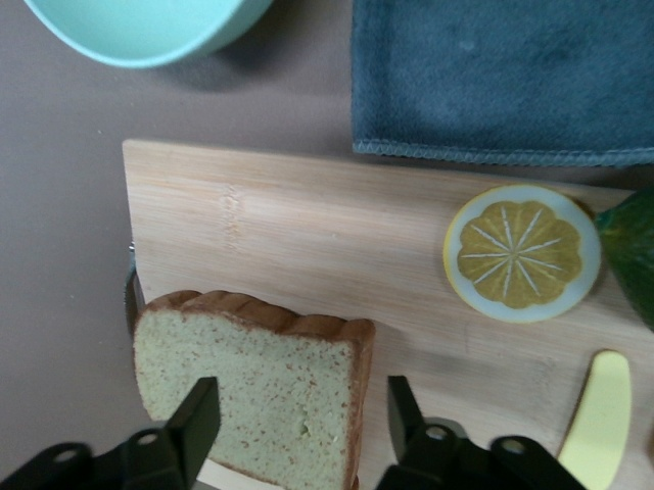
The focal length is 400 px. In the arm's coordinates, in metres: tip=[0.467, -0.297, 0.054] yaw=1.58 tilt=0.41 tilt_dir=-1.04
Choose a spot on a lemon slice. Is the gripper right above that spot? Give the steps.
Lemon slice: at (523, 249)
Spot straight below the gripper: (328, 352)
Error right in the image ≈ 0.080 m
Error up in the image ≈ 0.056 m
Image right, in the arm's axes = (cos(yaw), sin(yaw)) = (cos(1.58), sin(1.58)) = (-0.009, 1.000)
Image up, in the arm's axes = (-sin(yaw), cos(yaw)) = (-1.000, -0.009)
Move = error right × image right + error up × image up = 0.080 × (-0.009, 1.000) + 0.056 × (-1.000, -0.009) = (-0.057, 0.079) m
New position = tip + move = (0.467, -0.297) + (-0.057, 0.079) = (0.410, -0.218) m
Length of the move = √((-0.057)² + 0.079²) = 0.097 m
Lined up (within 0.02 m)? 0.097 ≥ 0.02, so no
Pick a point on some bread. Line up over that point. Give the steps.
Bread: at (291, 372)
Spot straight below the gripper: (328, 352)
Error right in the image ≈ -0.021 m
Error up in the image ≈ -0.017 m
Image right, in the arm's axes = (cos(yaw), sin(yaw)) = (cos(1.58), sin(1.58)) = (-0.009, 1.000)
Image up, in the arm's axes = (-sin(yaw), cos(yaw)) = (-1.000, -0.009)
Move = error right × image right + error up × image up = -0.021 × (-0.009, 1.000) + (-0.017) × (-1.000, -0.009) = (0.017, -0.021) m
New position = tip + move = (0.467, -0.297) + (0.017, -0.021) = (0.484, -0.318) m
Length of the move = √(0.017² + (-0.021)²) = 0.027 m
Lined up already (within 0.02 m)? 0.027 ≥ 0.02, so no
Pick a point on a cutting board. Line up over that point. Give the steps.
Cutting board: at (308, 234)
Spot straight below the gripper: (328, 352)
Error right in the image ≈ -0.017 m
Error up in the image ≈ 0.053 m
Image right, in the arm's axes = (cos(yaw), sin(yaw)) = (cos(1.58), sin(1.58)) = (-0.009, 1.000)
Image up, in the arm's axes = (-sin(yaw), cos(yaw)) = (-1.000, -0.009)
Move = error right × image right + error up × image up = -0.017 × (-0.009, 1.000) + 0.053 × (-1.000, -0.009) = (-0.053, -0.017) m
New position = tip + move = (0.467, -0.297) + (-0.053, -0.017) = (0.414, -0.314) m
Length of the move = √((-0.053)² + (-0.017)²) = 0.056 m
Lined up already (within 0.02 m)? 0.056 ≥ 0.02, so no
